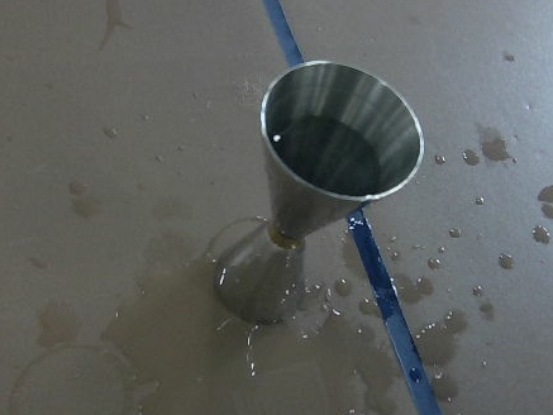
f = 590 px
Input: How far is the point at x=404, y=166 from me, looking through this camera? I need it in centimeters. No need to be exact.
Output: 17 centimetres
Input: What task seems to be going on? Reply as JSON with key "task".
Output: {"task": "measuring or pouring liquid"}
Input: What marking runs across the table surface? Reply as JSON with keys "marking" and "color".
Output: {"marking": "stripe", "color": "blue"}
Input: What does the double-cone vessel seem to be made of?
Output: Shiny metal, likely steel
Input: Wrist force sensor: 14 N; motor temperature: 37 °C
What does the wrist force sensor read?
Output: 14 N
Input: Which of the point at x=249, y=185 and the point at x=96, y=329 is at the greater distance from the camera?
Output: the point at x=249, y=185
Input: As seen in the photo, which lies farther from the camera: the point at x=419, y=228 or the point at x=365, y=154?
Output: the point at x=419, y=228
